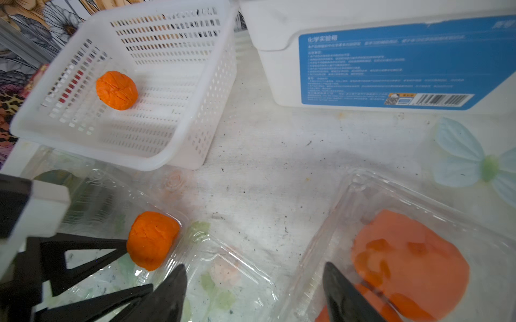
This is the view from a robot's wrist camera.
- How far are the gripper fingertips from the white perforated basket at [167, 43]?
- roughly 42.5 centimeters
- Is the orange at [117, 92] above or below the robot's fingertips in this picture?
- The orange at [117, 92] appears above the robot's fingertips in the picture.
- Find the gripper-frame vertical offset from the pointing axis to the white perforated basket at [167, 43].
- The gripper's vertical error to the white perforated basket at [167, 43], expressed in its own frame, is 13.5 centimeters up.
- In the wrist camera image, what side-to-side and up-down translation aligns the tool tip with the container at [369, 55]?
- Roughly 11.5 centimeters to the right and 10.1 centimeters up.
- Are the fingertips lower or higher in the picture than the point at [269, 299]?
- The fingertips are higher in the picture.
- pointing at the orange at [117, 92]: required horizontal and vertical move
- 26.9 centimeters to the left and 5.4 centimeters up, roughly.
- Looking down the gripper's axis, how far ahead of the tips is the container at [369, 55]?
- Around 14.7 centimeters to go.
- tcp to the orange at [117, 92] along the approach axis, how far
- Around 31.3 centimeters forward.
